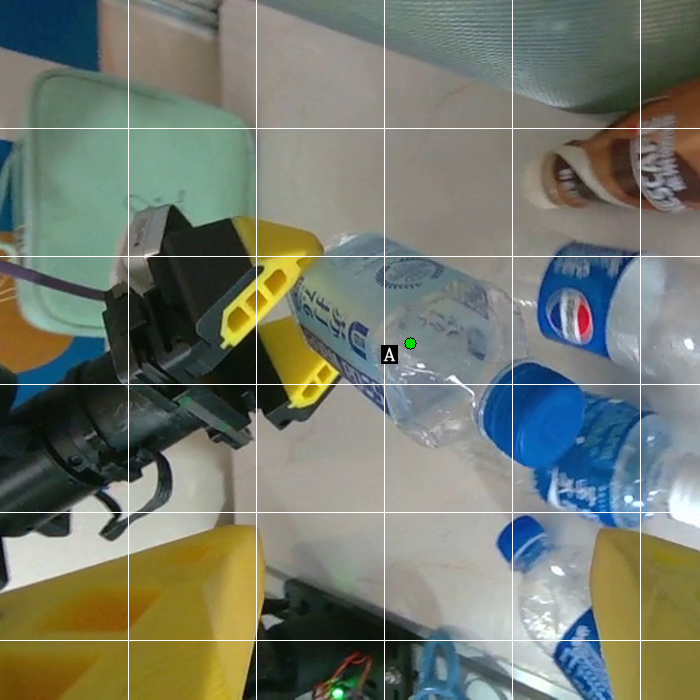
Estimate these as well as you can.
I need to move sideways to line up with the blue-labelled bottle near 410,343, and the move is 0.6cm left.
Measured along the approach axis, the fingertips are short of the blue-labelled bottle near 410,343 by 11.3cm.
